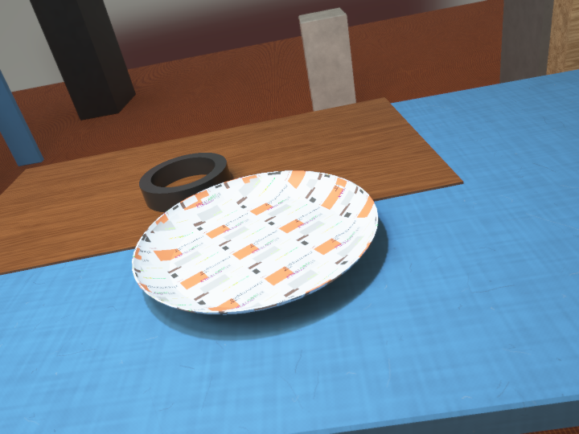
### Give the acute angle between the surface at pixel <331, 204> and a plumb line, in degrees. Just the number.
61

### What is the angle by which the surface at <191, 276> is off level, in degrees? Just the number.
0

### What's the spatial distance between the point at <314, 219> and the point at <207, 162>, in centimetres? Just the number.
19.3

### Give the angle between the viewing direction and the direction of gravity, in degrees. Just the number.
60

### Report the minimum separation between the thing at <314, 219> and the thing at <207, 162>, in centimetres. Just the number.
1.4

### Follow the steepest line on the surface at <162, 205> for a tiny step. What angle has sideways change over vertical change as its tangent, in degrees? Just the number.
0

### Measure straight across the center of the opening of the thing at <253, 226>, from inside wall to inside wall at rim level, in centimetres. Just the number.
21.2

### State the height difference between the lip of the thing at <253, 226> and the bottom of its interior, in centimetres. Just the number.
2.0

